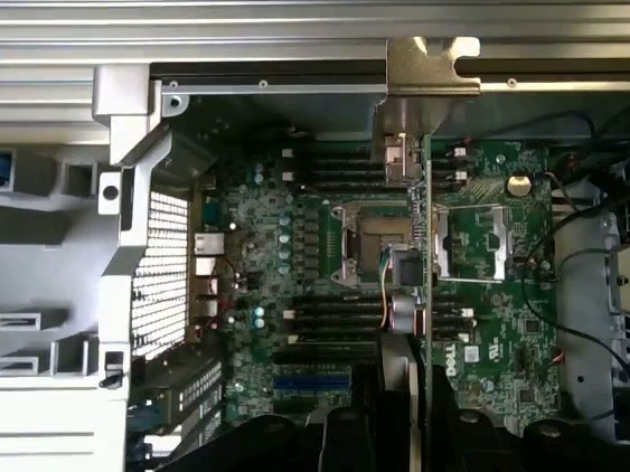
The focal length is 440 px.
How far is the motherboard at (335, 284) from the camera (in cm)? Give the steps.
Actual size: about 26.4 cm
Edge pixels: (210, 282), (520, 287)
Size in the image = sqrt((520 - 210)^2 + (287 - 282)^2) = 310 px
Depth = focal length * actual size / size in the image = 440 * 26.4 / 310 = 37.5 cm
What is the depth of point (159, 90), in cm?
24.4
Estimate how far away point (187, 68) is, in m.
0.242
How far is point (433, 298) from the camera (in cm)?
37.9
